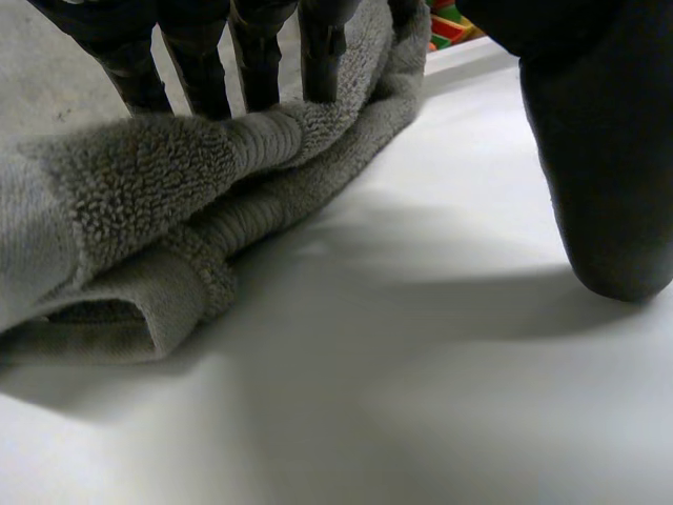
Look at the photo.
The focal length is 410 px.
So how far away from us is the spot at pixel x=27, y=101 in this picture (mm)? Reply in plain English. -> The distance from the camera to the spot at pixel x=27, y=101 is 640 millimetres.
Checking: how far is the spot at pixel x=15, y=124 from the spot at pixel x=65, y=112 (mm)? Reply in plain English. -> Going straight from the spot at pixel x=15, y=124 to the spot at pixel x=65, y=112 covers 79 millimetres.
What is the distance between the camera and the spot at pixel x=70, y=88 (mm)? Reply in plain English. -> From where the picture was taken, the spot at pixel x=70, y=88 is about 691 millimetres away.
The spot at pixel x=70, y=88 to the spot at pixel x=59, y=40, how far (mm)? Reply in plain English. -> The spot at pixel x=59, y=40 lies at a distance from the spot at pixel x=70, y=88 of about 76 millimetres.
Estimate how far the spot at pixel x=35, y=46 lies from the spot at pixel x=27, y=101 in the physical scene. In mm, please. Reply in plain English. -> The vector from the spot at pixel x=27, y=101 to the spot at pixel x=35, y=46 has a length of 91 millimetres.
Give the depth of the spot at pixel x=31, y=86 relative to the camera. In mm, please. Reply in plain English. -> Seen from the camera, the spot at pixel x=31, y=86 lies at a depth of 644 millimetres.
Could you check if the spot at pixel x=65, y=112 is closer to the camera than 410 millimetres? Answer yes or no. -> no
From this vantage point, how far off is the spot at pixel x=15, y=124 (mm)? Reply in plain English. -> Relative to the camera, the spot at pixel x=15, y=124 sits at a depth of 627 millimetres.
